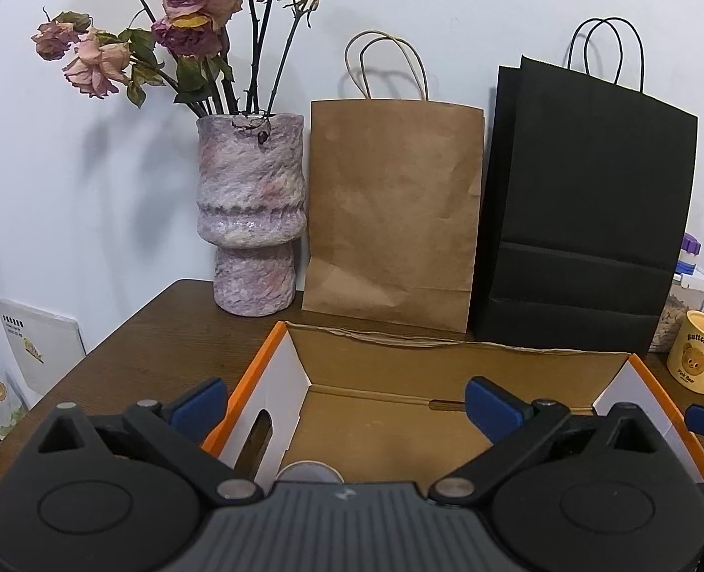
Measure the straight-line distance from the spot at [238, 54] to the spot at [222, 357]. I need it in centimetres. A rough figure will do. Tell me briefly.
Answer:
39 cm
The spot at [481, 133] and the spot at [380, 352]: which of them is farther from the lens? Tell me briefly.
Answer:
The spot at [481, 133].
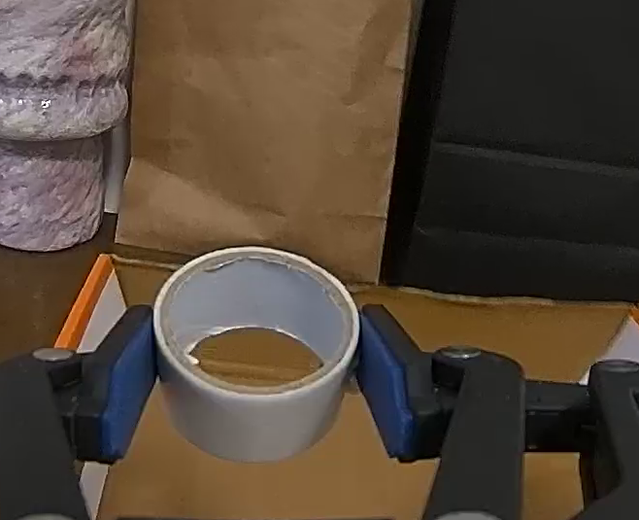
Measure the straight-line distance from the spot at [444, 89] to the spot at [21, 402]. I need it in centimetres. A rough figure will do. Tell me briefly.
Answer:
43 cm
